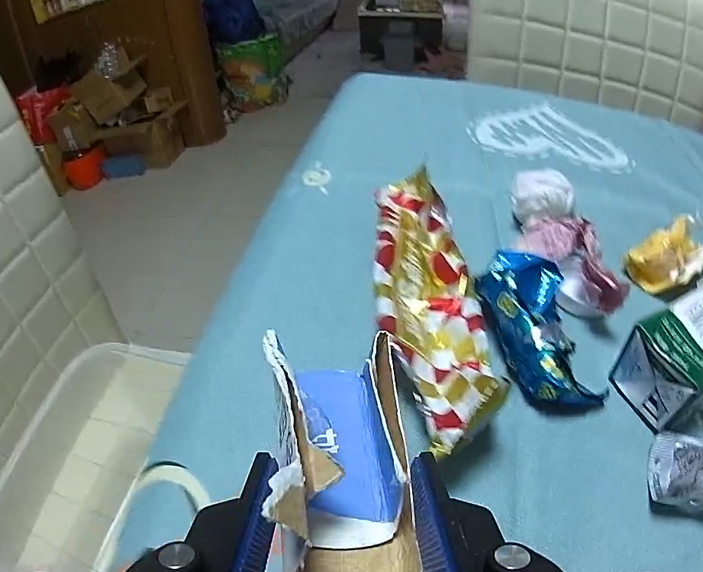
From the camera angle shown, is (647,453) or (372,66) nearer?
(647,453)

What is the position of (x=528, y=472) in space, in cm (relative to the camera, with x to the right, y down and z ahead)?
(7.7, 7.8, 18.2)

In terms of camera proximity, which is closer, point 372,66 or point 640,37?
point 640,37

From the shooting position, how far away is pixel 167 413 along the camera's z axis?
218 millimetres

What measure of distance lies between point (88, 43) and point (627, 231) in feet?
7.969

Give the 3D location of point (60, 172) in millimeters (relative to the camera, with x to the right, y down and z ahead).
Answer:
(-1429, -617, 1989)

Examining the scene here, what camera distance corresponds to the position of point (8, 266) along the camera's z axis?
0.419 metres

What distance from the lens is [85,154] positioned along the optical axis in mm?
1964

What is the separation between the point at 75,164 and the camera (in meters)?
1.963

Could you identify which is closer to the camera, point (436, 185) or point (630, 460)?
point (630, 460)

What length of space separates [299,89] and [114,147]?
1223 millimetres

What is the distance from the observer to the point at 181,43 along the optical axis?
1874 millimetres

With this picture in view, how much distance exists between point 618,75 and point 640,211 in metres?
0.395

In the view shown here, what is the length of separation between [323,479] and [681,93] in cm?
76.9

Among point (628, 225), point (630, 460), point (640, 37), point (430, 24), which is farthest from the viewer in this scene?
point (430, 24)

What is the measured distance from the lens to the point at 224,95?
7.975 ft

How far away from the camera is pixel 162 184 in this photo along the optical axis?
6.448ft

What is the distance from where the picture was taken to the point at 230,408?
0.701ft

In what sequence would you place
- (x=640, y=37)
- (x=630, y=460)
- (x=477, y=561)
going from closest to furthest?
(x=477, y=561)
(x=630, y=460)
(x=640, y=37)

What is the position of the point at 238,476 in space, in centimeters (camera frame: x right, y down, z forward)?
(-4.9, 8.1, 18.7)

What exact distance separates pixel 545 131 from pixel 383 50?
9.651 ft

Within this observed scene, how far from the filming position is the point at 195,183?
6.366ft

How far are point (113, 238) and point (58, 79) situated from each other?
969mm
